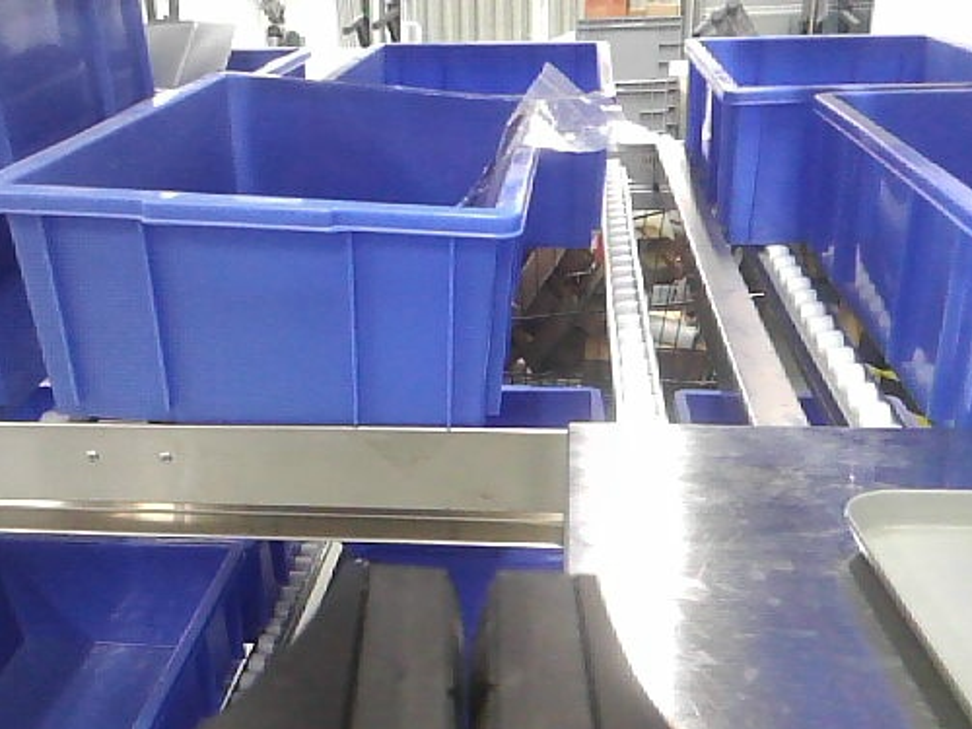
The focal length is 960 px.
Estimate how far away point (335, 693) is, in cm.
9.2
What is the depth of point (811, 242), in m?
1.018
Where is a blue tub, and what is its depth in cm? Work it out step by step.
Position in the image: (255, 251)
Opposite edges: (17, 243), (520, 254)
Size in the image = sqrt((520 - 17)^2 + (254 - 243)^2) = 503 px
True size: about 31.8 cm
Depth = focal length * true size / size in the image = 960 * 31.8 / 503 = 60.7 cm
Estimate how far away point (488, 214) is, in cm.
58.2
